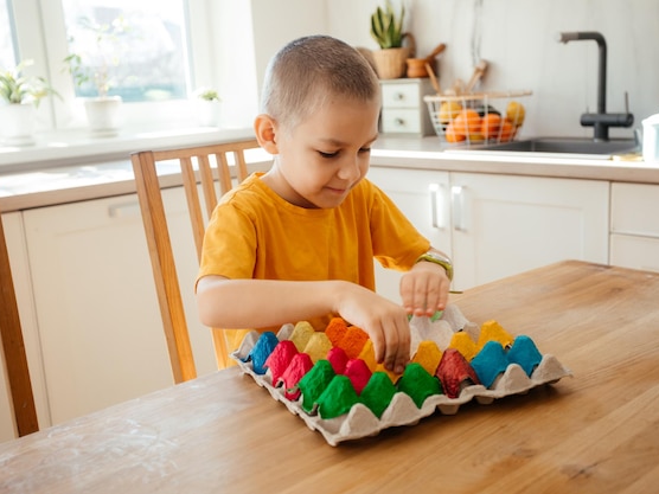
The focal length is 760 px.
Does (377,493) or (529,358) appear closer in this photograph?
(377,493)

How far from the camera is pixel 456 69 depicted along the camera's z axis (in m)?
2.85

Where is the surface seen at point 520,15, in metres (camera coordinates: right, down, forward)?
(0.66, -0.79, 2.62)

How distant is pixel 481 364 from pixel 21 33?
2.32 metres

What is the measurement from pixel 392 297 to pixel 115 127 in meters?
1.16

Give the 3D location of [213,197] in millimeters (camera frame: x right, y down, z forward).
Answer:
(-200, -86, 1325)

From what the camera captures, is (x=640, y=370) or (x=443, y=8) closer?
(x=640, y=370)

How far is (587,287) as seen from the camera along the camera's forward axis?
3.64 feet

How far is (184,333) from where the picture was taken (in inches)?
46.0

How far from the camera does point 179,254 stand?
213 centimetres

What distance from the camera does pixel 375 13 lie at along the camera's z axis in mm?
3038

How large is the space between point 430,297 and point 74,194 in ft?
4.12

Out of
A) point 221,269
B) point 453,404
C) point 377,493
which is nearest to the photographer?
point 377,493

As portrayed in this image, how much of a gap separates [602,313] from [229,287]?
480 mm

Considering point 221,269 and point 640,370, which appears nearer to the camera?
point 640,370

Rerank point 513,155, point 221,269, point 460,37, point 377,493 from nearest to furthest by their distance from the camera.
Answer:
point 377,493 < point 221,269 < point 513,155 < point 460,37

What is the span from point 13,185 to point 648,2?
6.28ft

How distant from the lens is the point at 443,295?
2.97ft

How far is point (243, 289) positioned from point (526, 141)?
72.2 inches

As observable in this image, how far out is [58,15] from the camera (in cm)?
262

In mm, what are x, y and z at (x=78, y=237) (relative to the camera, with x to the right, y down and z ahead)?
(-627, -24, 1925)

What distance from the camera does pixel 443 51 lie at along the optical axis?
9.42 feet

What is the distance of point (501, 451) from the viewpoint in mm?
623
